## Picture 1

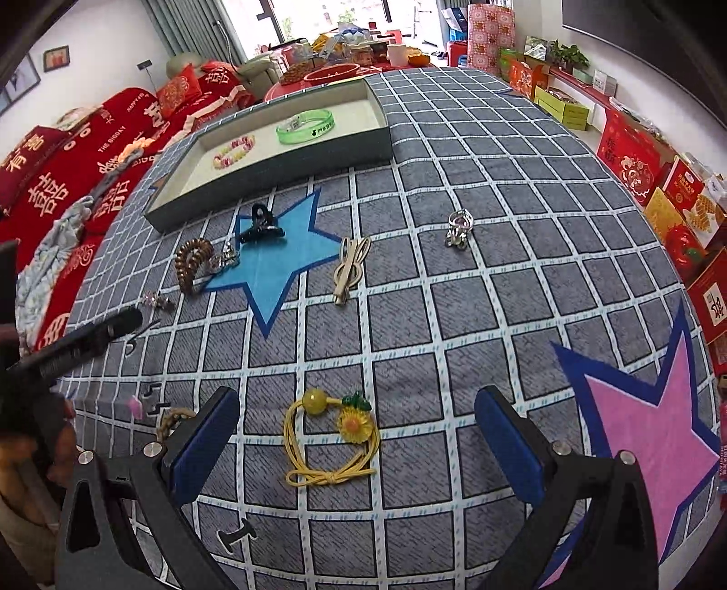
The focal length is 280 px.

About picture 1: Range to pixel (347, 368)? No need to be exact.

Pixel (347, 368) sits 15 centimeters from the camera.

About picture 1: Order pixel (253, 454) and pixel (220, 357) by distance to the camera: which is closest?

Of pixel (220, 357) and pixel (253, 454), the one nearer the lens is pixel (253, 454).

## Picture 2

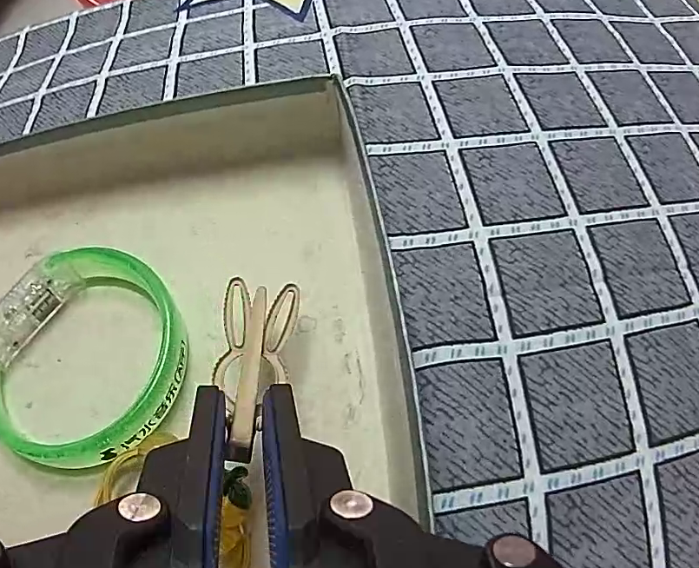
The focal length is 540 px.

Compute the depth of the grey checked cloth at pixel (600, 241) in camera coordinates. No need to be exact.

The grey checked cloth at pixel (600, 241) has a depth from the camera of 18 centimeters.

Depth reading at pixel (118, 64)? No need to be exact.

The distance between the lens and pixel (118, 64) is 25 centimeters.

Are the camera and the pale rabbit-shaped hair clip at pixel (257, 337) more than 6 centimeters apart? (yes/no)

Yes.

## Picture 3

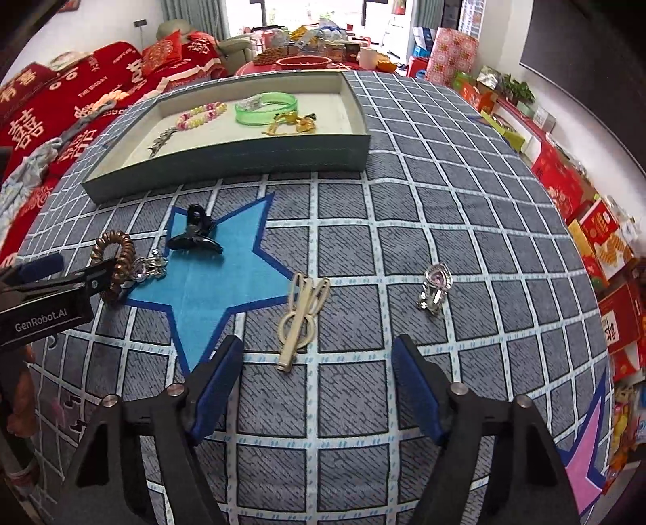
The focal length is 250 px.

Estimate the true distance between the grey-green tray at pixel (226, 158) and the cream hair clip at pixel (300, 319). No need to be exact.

In the real scene, the grey-green tray at pixel (226, 158) and the cream hair clip at pixel (300, 319) are separated by 14 centimeters, point to point.

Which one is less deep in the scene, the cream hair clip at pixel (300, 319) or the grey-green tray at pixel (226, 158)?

Of the cream hair clip at pixel (300, 319) and the grey-green tray at pixel (226, 158), the lower depth value goes to the cream hair clip.

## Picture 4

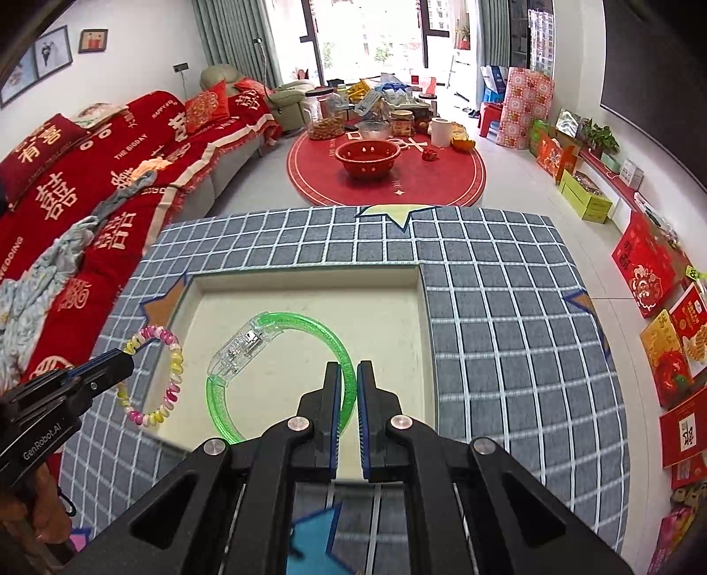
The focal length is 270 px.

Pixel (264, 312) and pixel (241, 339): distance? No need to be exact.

Measured point to point, pixel (264, 312) and pixel (241, 339) are 18 centimeters apart.

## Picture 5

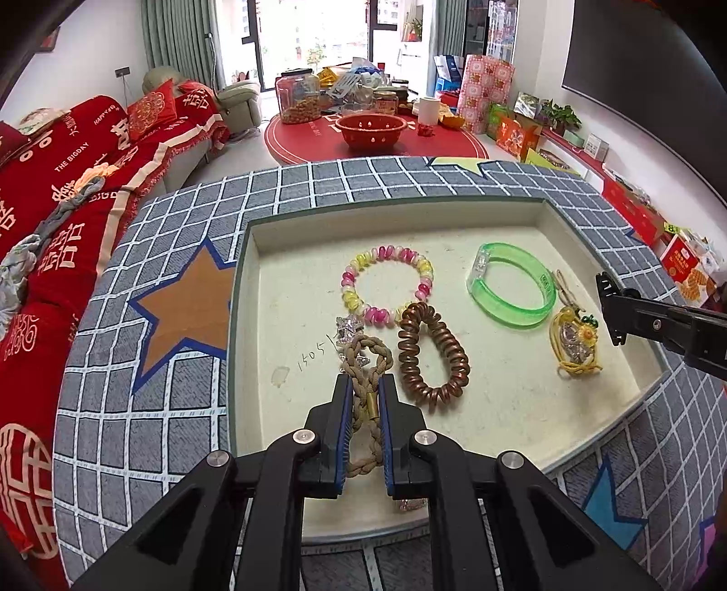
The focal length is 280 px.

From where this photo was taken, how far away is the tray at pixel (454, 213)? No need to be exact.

Measured from the camera, the tray at pixel (454, 213) is 23 centimeters away.

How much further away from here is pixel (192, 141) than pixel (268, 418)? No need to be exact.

Taking pixel (268, 418) as the reference, pixel (192, 141) is farther away by 107 centimeters.

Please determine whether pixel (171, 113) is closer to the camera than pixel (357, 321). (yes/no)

No.

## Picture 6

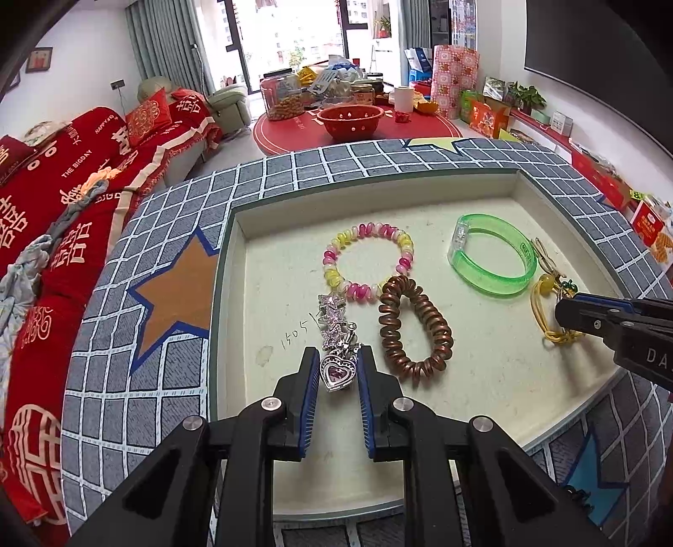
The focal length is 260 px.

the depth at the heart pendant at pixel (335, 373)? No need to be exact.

In this image, the depth of the heart pendant at pixel (335, 373) is roughly 13 centimeters.

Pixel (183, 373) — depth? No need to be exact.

The camera is separated from pixel (183, 373) by 15 centimeters.

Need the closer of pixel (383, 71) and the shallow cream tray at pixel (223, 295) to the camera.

Checking pixel (383, 71) against the shallow cream tray at pixel (223, 295), the one with less depth is the shallow cream tray at pixel (223, 295).

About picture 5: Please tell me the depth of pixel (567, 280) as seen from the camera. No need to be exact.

Pixel (567, 280) appears at a camera distance of 21 centimeters.

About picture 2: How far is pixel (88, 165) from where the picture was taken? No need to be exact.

The range from the camera to pixel (88, 165) is 18 centimeters.

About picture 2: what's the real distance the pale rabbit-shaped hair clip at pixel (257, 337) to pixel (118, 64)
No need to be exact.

A straight line from the pale rabbit-shaped hair clip at pixel (257, 337) to pixel (118, 64) would be 19 centimeters long.

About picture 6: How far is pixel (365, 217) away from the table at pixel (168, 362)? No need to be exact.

The segment joining pixel (365, 217) and the table at pixel (168, 362) has a length of 19 centimeters.

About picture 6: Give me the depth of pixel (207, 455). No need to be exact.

Measured from the camera, pixel (207, 455) is 6 centimeters away.

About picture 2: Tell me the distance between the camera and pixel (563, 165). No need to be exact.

In camera coordinates, pixel (563, 165) has a depth of 20 centimeters.

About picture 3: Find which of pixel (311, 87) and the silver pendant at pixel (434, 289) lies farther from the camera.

Between pixel (311, 87) and the silver pendant at pixel (434, 289), the one lying at greater depth is pixel (311, 87).

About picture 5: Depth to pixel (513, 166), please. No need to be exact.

Pixel (513, 166) appears at a camera distance of 36 centimeters.

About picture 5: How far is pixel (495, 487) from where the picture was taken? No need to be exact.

The camera's distance to pixel (495, 487) comes out to 5 centimeters.

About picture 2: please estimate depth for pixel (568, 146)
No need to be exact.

Pixel (568, 146) appears at a camera distance of 20 centimeters.

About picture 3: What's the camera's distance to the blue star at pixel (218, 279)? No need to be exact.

The picture puts the blue star at pixel (218, 279) at a depth of 14 centimeters.

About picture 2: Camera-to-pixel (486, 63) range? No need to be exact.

Pixel (486, 63) appears at a camera distance of 23 centimeters.

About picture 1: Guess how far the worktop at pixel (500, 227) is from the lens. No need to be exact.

In camera coordinates, the worktop at pixel (500, 227) has a depth of 17 centimeters.

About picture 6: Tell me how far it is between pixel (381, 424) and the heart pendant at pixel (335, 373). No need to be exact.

As the crow flies, pixel (381, 424) to the heart pendant at pixel (335, 373) is 6 centimeters.

